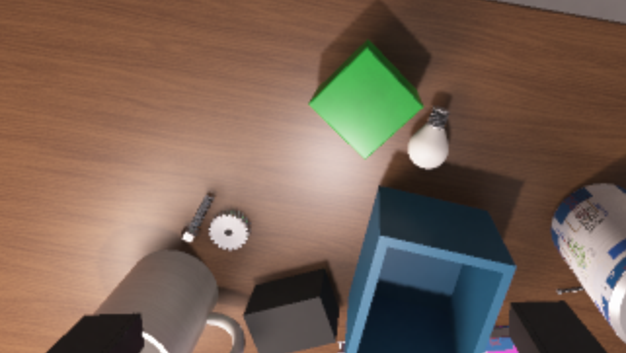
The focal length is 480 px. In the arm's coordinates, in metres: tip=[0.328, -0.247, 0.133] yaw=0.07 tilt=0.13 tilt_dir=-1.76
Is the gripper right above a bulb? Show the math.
Bulb: at (430, 141)
Where the gripper would land: (355, 122)
Gap right in the image ≈ 0.054 m
Gap up in the image ≈ -0.023 m
Image right, in the arm's axes = (cos(yaw), sin(yaw)) = (cos(0.07), sin(0.07)) = (0.998, 0.070)
Image up, in the arm's axes = (-sin(yaw), cos(yaw)) = (-0.070, 0.998)
Move = gap right · image right + gap up · image up = 0.054 · (0.998, 0.070) + (-0.023) · (-0.070, 0.998) = (0.056, -0.019) m
Target = tip + move = (0.328, -0.247) + (0.056, -0.019) = (0.384, -0.266) m
Distance to move = √(0.056² + (-0.019)²) = 0.059 m
Lined up (within 0.02 m)? 0.059 ≥ 0.02, so no
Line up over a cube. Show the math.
Cube: at (365, 100)
Where the gripper would land: (355, 122)
Gap right in the image ≈ 0.008 m
Gap up in the image ≈ 0.014 m
Image right, in the arm's axes = (cos(yaw), sin(yaw)) = (cos(0.07), sin(0.07)) = (0.998, 0.070)
Image up, in the arm's axes = (-sin(yaw), cos(yaw)) = (-0.070, 0.998)
Move = gap right · image right + gap up · image up = 0.008 · (0.998, 0.070) + 0.014 · (-0.070, 0.998) = (0.007, 0.015) m
Target = tip + move = (0.328, -0.247) + (0.007, 0.015) = (0.335, -0.232) m
Distance to move = √(0.007² + 0.015²) = 0.017 m
Lined up before moving (within 0.02 m)? 0.017 < 0.02, so yes
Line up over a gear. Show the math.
Gear: at (234, 233)
Where the gripper would land: (355, 122)
Gap right in the image ≈ -0.101 m
Gap up in the image ≈ -0.103 m
Image right, in the arm's axes = (cos(yaw), sin(yaw)) = (cos(0.07), sin(0.07)) = (0.998, 0.070)
Image up, in the arm's axes = (-sin(yaw), cos(yaw)) = (-0.070, 0.998)
Move = gap right · image right + gap up · image up = -0.101 · (0.998, 0.070) + (-0.103) · (-0.070, 0.998) = (-0.094, -0.110) m
Target = tip + move = (0.328, -0.247) + (-0.094, -0.110) = (0.234, -0.357) m
Distance to move = √((-0.094)² + (-0.110)²) = 0.145 m
Lined up before moving (within 0.02 m)? 0.145 ≥ 0.02, so no
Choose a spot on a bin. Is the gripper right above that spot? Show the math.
Bin: at (426, 295)
Where the gripper would land: (355, 122)
Gap right in the image ≈ 0.055 m
Gap up in the image ≈ -0.169 m
Image right, in the arm's axes = (cos(yaw), sin(yaw)) = (cos(0.07), sin(0.07)) = (0.998, 0.070)
Image up, in the arm's axes = (-sin(yaw), cos(yaw)) = (-0.070, 0.998)
Move = gap right · image right + gap up · image up = 0.055 · (0.998, 0.070) + (-0.169) · (-0.070, 0.998) = (0.067, -0.165) m
Target = tip + move = (0.328, -0.247) + (0.067, -0.165) = (0.395, -0.412) m
Distance to move = √(0.067² + (-0.165)²) = 0.178 m
Lined up (within 0.02 m)? 0.178 ≥ 0.02, so no
